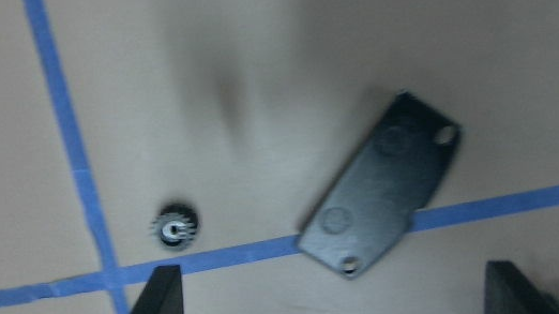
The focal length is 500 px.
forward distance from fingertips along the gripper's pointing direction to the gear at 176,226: 3.4 inches
